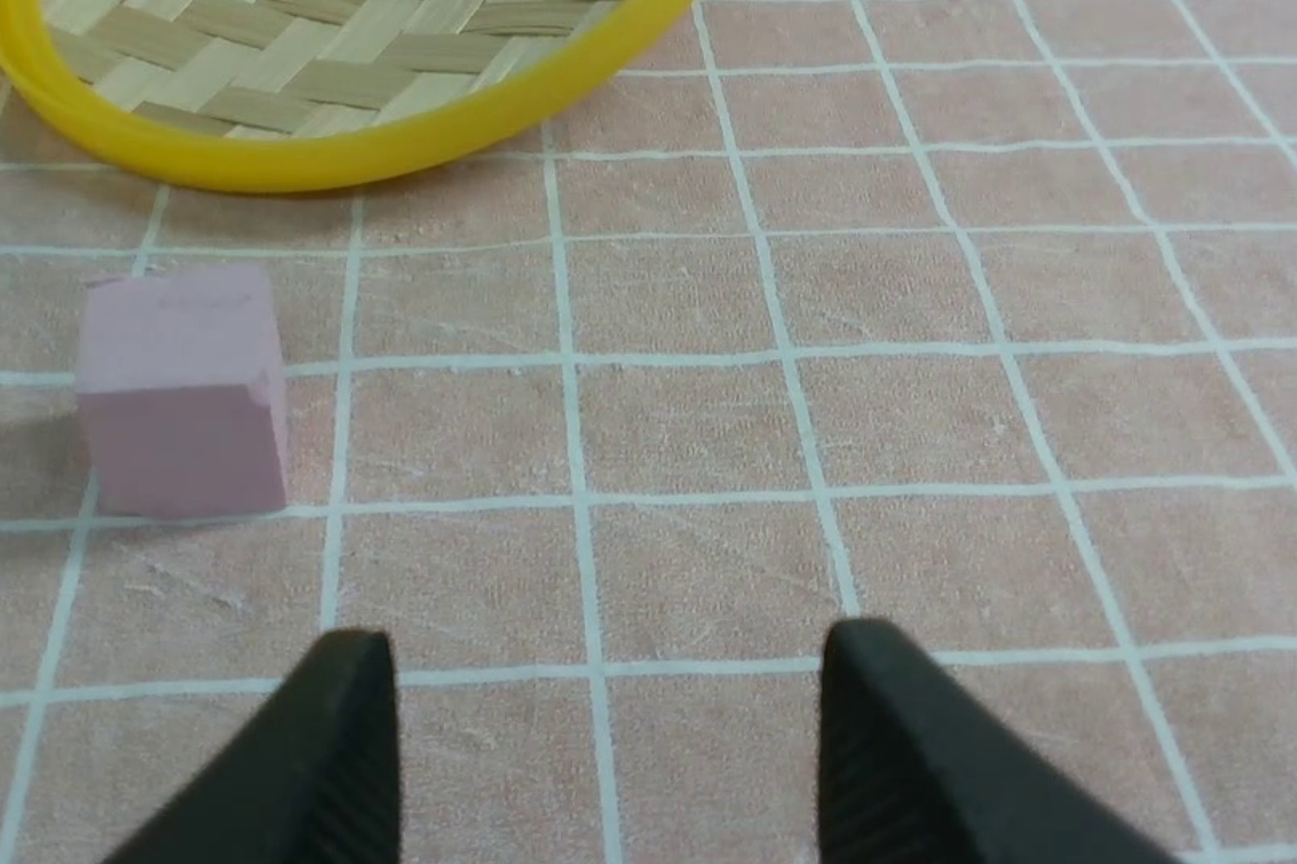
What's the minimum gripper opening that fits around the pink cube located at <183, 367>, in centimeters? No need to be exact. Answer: Just about 4 cm.
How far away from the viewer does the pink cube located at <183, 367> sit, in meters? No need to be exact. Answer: Roughly 0.26 m.
